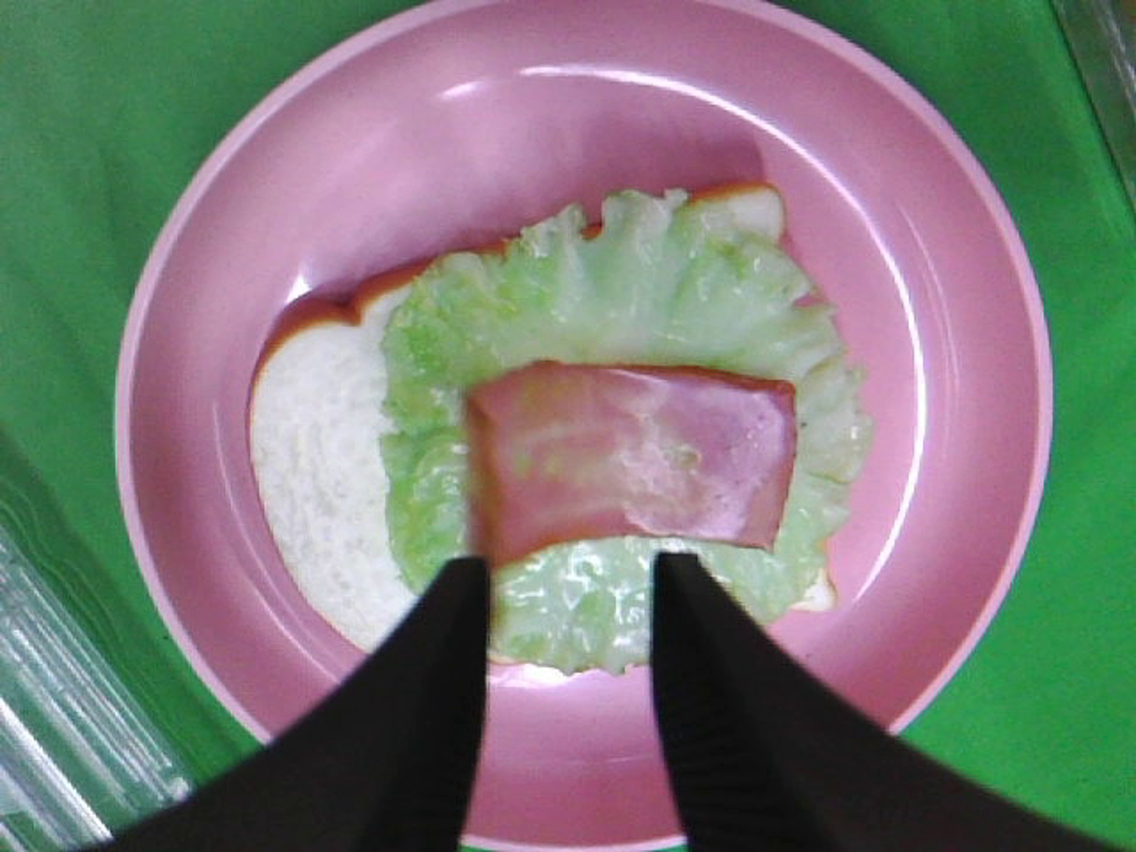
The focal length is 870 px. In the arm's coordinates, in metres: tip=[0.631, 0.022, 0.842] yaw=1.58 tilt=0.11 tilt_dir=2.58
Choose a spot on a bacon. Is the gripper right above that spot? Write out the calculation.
Bacon: at (586, 451)
Where the gripper would land: (537, 440)
Gap right in the picture ≈ 0.011 m
Gap up in the picture ≈ -0.002 m
Picture right, in the arm's axes = (cos(yaw), sin(yaw)) = (cos(1.58), sin(1.58)) = (-0.009, 1.000)
Picture up, in the arm's axes = (-sin(yaw), cos(yaw)) = (-1.000, -0.009)
Move = gap right · picture right + gap up · picture up = 0.011 · (-0.009, 1.000) + (-0.002) · (-1.000, -0.009) = (0.002, 0.011) m
Goal = tip + move = (0.631, 0.022) + (0.002, 0.011) = (0.633, 0.033) m
Distance to move = √(0.002² + 0.011²) = 0.011 m
Lined up (within 0.02 m)? 0.011 < 0.02, so yes
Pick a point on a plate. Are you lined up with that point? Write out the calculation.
Plate: at (448, 128)
Where the gripper would land: (537, 440)
Gap right in the picture ≈ -0.019 m
Gap up in the picture ≈ 0.066 m
Picture right, in the arm's axes = (cos(yaw), sin(yaw)) = (cos(1.58), sin(1.58)) = (-0.009, 1.000)
Picture up, in the arm's axes = (-sin(yaw), cos(yaw)) = (-1.000, -0.009)
Move = gap right · picture right + gap up · picture up = -0.019 · (-0.009, 1.000) + 0.066 · (-1.000, -0.009) = (-0.066, -0.020) m
Goal = tip + move = (0.631, 0.022) + (-0.066, -0.020) = (0.565, 0.002) m
Distance to move = √((-0.066)² + (-0.020)²) = 0.069 m
Lined up (within 0.02 m)? 0.069 ≥ 0.02, so no
